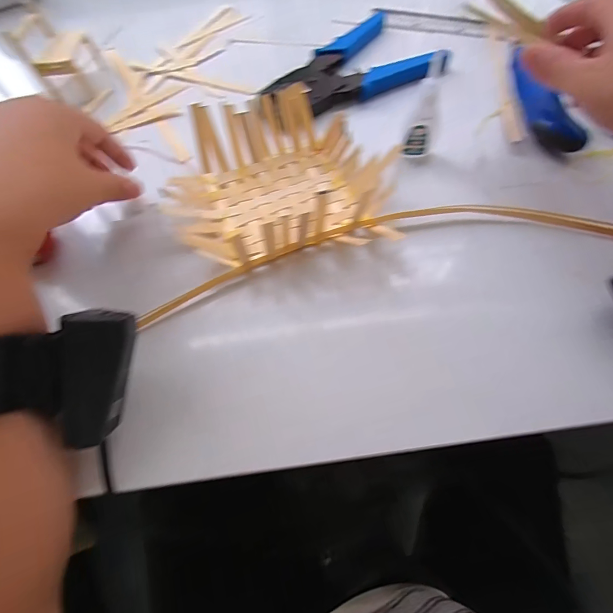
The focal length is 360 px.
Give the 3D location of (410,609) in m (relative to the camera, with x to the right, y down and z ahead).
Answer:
(0.113, 0.328, 0.386)

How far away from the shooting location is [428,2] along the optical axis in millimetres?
411

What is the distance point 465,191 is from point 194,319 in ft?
0.81

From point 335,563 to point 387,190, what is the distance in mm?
493

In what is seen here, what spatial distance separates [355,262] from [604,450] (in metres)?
0.37

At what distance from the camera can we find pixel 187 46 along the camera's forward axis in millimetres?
390

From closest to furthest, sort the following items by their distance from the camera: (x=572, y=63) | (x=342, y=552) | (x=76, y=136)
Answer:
(x=76, y=136)
(x=572, y=63)
(x=342, y=552)

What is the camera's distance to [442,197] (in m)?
0.30

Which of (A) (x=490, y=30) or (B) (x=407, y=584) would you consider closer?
(A) (x=490, y=30)

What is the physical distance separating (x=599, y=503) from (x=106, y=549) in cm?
104.1

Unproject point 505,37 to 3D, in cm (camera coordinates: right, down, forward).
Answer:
(21.1, -28.5, 37.7)

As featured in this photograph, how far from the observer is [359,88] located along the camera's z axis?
33.8cm

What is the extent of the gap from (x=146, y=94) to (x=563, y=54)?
14.18 inches

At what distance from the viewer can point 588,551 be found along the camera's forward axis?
0.40 m

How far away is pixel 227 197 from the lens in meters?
0.30

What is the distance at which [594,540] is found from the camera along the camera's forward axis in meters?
0.40

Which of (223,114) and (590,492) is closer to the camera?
(223,114)

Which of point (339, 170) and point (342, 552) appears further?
point (342, 552)

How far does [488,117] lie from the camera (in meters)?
0.33

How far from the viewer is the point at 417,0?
1.363 ft

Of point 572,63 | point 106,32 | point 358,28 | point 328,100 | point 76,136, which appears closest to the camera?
point 76,136

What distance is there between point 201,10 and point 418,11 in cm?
25.9

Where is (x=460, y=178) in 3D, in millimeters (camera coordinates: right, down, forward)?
(133, -110, 308)
